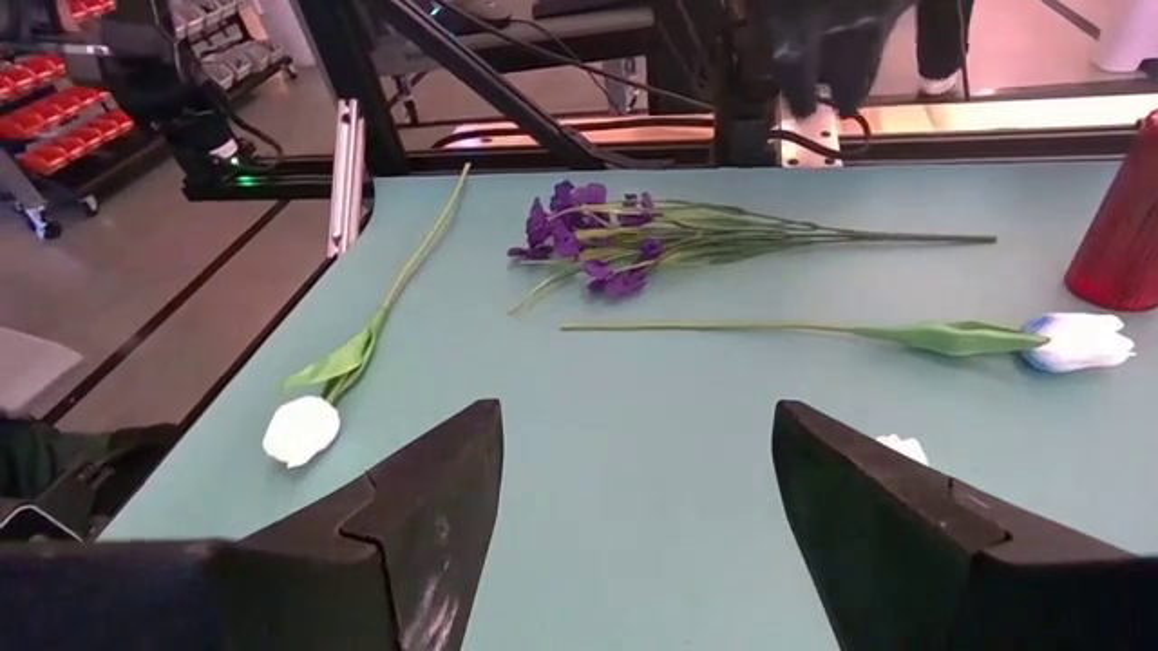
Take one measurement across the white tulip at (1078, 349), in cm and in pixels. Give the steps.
Real size ≈ 3.1 cm
Opposite edges: (1078, 313), (1078, 369)
Size in the image = 369 - 313 = 56 px
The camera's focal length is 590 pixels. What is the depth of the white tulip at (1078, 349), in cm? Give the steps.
Depth = focal length * real size / size in the image = 590 * 3.1 / 56 = 32.7 cm
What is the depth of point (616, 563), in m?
0.294
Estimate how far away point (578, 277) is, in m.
0.474
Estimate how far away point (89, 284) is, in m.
2.423
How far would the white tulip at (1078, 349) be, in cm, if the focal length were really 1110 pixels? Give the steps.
Depth = focal length * real size / size in the image = 1110 * 3.1 / 56 = 61.4 cm
